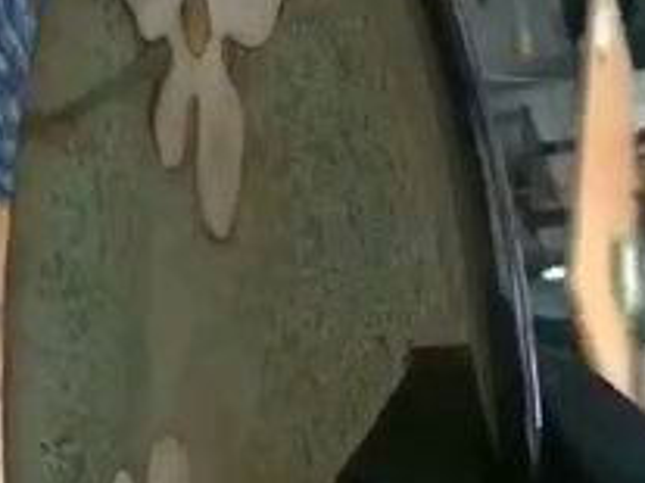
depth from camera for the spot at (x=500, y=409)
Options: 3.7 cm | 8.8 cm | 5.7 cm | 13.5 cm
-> 8.8 cm
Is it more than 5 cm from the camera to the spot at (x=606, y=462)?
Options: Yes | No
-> Yes
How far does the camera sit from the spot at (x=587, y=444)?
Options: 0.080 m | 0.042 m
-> 0.080 m
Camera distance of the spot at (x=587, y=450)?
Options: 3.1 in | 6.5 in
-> 3.1 in
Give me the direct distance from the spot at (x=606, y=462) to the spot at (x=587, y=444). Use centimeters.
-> 0.4 cm.
